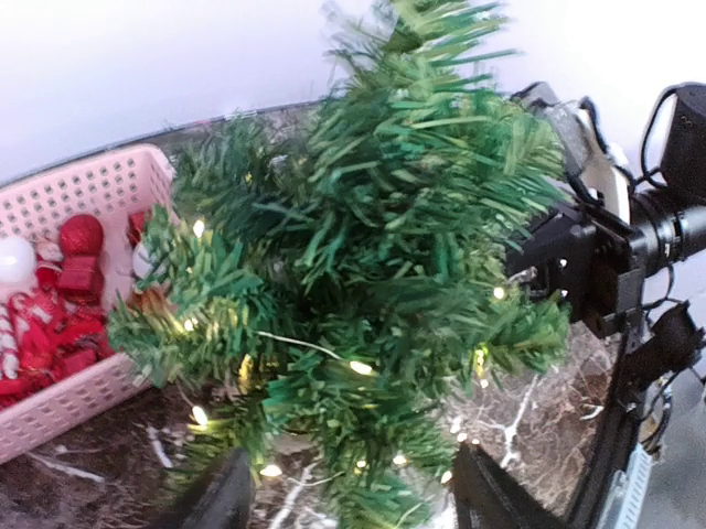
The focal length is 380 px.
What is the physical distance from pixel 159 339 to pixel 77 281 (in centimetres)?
19.7

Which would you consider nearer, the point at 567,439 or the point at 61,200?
the point at 61,200

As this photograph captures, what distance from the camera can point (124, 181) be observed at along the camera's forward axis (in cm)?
33.3

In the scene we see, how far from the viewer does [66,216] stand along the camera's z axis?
30.7 centimetres

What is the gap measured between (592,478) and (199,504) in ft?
1.518

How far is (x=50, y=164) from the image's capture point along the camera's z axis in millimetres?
399

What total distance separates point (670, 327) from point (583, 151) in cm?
42.7

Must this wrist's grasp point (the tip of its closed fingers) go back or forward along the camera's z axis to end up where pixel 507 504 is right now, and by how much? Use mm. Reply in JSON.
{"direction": "back", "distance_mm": 33}

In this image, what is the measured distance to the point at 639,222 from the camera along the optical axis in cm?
18.3

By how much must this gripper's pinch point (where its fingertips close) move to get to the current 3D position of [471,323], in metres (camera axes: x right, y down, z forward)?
(0.039, -0.035, 0.024)

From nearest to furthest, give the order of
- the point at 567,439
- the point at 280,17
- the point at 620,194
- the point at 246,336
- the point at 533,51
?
the point at 246,336, the point at 620,194, the point at 567,439, the point at 280,17, the point at 533,51

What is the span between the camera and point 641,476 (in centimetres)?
34.2

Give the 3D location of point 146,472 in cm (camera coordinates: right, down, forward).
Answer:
(-14.6, 15.3, 22.6)

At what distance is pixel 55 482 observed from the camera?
19.1cm

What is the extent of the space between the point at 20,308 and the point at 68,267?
0.226ft

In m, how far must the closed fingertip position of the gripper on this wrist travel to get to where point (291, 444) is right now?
0.211

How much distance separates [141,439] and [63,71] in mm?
433

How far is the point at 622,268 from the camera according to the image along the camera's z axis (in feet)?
0.548

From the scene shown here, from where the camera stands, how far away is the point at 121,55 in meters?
0.386

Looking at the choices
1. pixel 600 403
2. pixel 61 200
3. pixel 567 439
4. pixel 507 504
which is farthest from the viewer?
pixel 600 403

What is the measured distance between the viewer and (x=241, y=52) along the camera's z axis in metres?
0.524

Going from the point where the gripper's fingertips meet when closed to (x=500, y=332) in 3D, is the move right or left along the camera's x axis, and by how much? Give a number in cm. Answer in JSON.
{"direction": "right", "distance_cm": 5.4}

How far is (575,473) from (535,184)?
1.296ft

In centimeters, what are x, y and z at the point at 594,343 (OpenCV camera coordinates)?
(38.6, 11.9, 48.8)

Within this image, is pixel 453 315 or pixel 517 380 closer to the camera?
pixel 453 315

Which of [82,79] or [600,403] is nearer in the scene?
[82,79]

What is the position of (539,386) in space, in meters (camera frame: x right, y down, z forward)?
(0.237, 0.145, 0.399)
